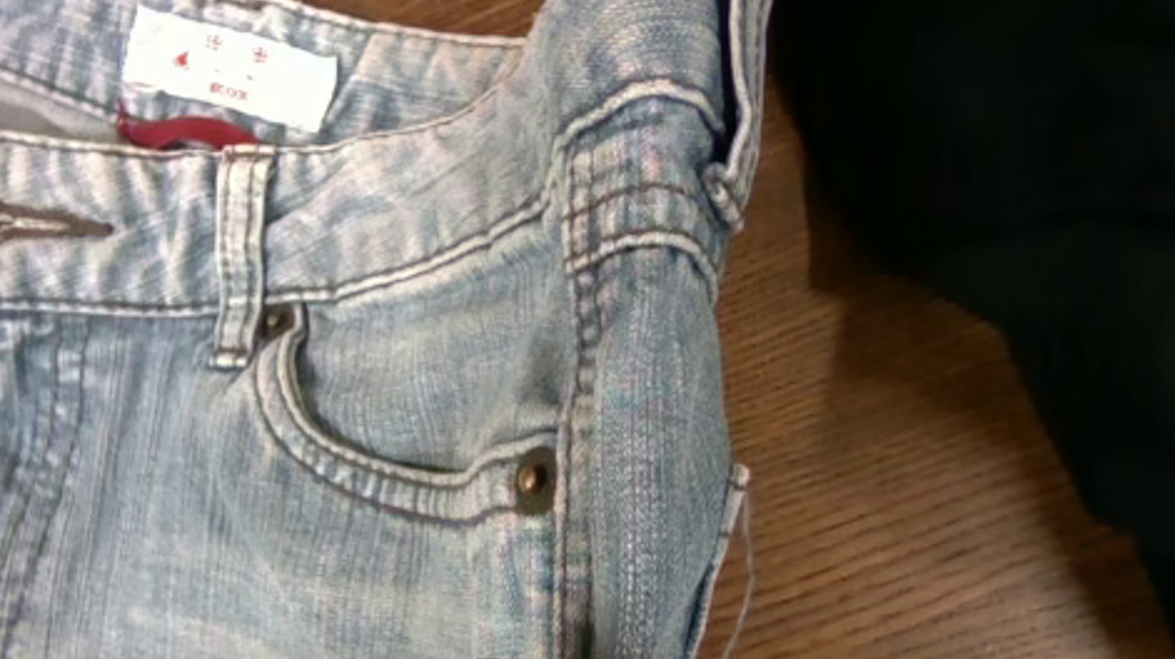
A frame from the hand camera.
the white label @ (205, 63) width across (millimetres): 18
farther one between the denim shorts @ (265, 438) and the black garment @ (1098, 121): denim shorts
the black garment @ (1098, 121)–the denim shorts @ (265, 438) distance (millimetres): 181
